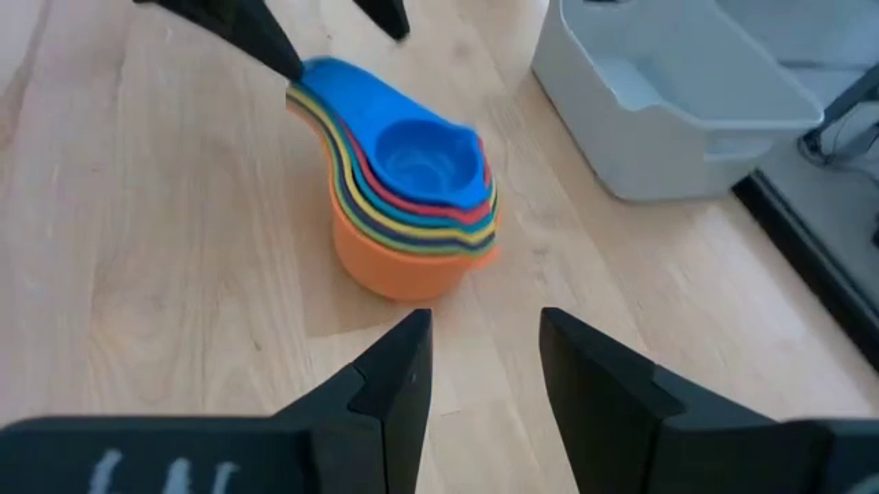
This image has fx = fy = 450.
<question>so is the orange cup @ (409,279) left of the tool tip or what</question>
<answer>yes</answer>
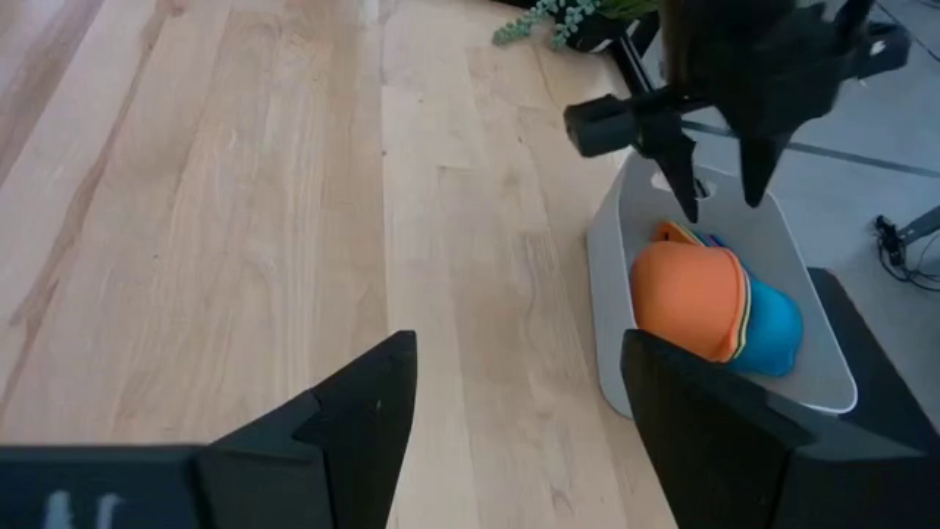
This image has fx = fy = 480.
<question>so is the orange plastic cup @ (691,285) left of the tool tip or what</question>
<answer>no</answer>
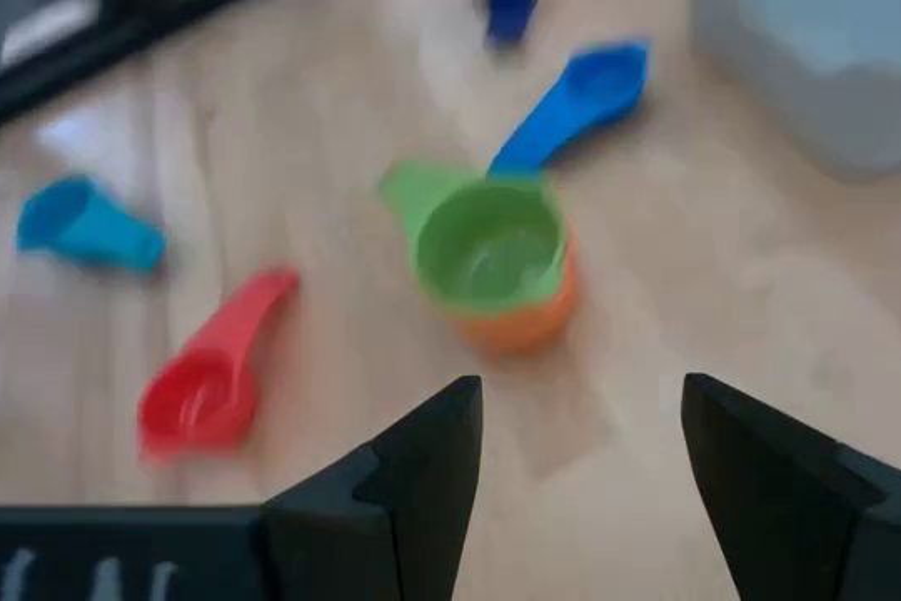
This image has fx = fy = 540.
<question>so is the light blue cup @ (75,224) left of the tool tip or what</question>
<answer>yes</answer>
